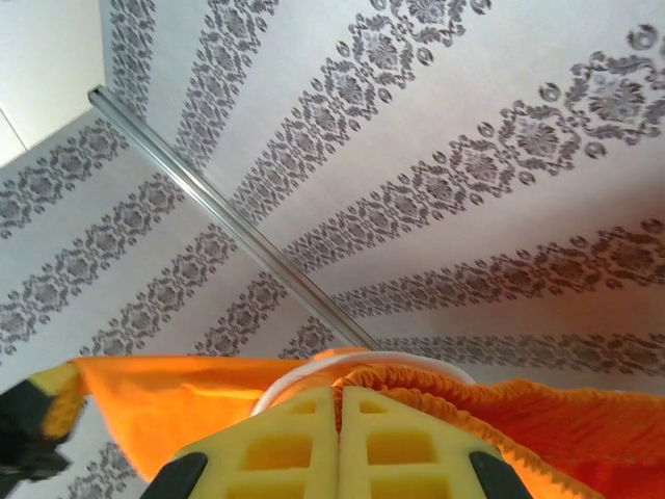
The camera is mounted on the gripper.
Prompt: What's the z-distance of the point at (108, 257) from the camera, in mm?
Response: I'd estimate 697 mm.

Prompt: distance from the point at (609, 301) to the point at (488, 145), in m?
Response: Roughly 0.202 m in a straight line.

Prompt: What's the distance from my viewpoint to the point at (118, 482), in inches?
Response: It's roughly 24.4 in from the lens.

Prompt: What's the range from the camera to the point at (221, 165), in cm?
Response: 68.0 cm, roughly.

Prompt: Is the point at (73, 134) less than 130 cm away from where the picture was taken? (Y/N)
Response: Y.

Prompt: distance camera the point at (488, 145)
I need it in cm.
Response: Looks like 34.9 cm.

